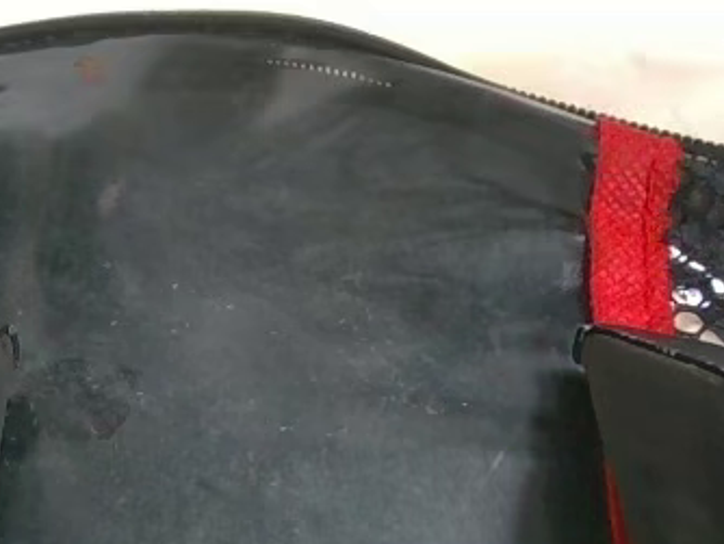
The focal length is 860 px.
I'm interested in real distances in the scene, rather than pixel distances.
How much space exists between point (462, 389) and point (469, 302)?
0.014 metres

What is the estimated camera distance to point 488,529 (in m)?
0.097

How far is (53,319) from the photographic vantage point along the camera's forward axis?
0.111 metres

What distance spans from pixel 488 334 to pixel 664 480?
33mm

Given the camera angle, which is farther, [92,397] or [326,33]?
[326,33]

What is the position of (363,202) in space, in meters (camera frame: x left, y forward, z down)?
(0.000, 0.127, -0.010)

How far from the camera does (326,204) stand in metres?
0.127

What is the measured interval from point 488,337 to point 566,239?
0.019 meters

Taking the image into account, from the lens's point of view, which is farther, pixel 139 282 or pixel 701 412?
pixel 139 282

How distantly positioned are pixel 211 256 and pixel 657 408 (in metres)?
0.061

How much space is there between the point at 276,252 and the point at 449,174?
0.028 m

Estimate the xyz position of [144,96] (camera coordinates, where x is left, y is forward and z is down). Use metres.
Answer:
(0.035, 0.136, -0.029)

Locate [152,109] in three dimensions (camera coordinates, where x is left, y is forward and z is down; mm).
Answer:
(34, 135, -26)

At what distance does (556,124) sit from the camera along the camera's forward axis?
5.17 inches

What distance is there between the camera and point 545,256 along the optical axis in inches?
4.80

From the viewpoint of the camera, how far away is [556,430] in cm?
10.6

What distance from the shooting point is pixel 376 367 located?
0.110m

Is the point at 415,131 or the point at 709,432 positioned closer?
the point at 709,432

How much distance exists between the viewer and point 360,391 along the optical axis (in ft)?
0.353

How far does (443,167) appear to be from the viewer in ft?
0.424
